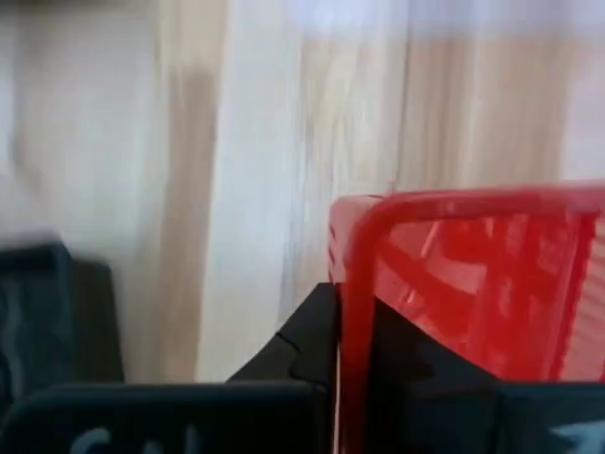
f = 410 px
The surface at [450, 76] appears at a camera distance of 8.0 in.
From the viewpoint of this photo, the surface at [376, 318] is 3.2 in away.
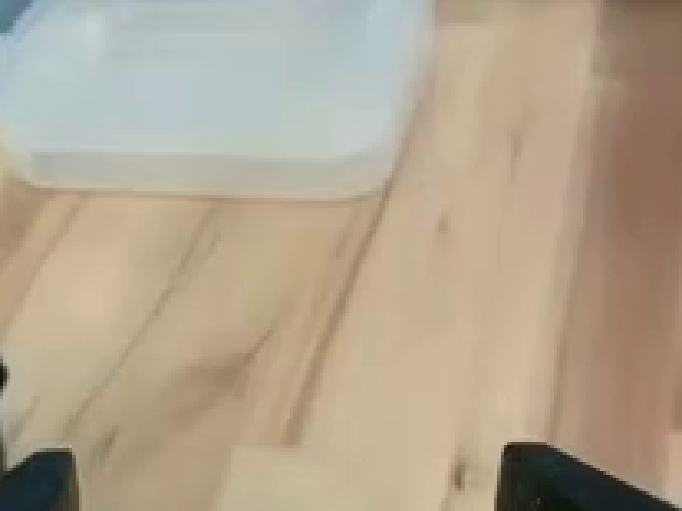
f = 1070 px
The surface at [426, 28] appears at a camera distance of 18.8 in.
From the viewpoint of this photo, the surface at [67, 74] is 20.4 in away.
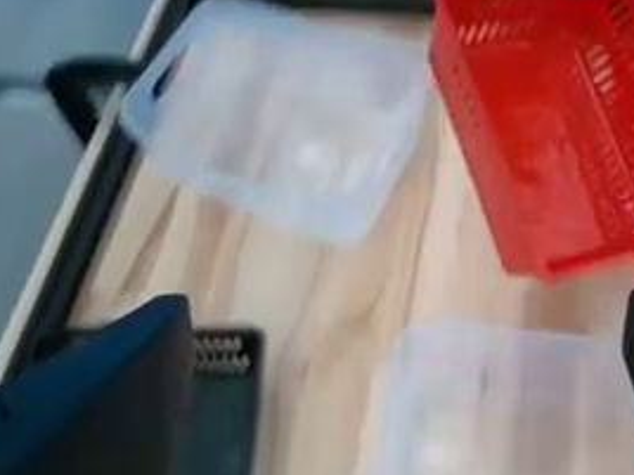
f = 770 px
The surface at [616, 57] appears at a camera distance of 15.6 in.
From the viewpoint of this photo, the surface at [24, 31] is 76.9 in away.
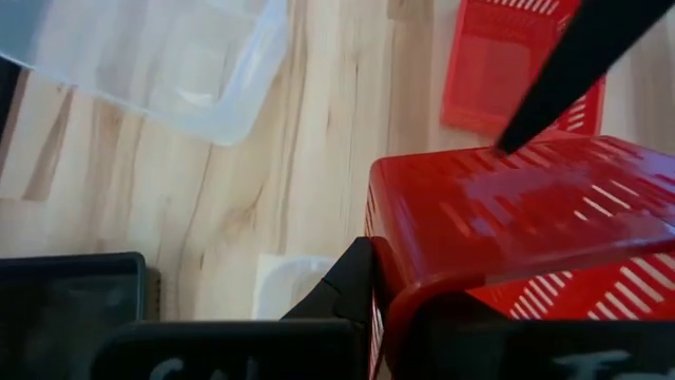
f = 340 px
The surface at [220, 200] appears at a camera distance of 10.9 in.
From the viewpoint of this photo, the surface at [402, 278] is 2.8 in away.
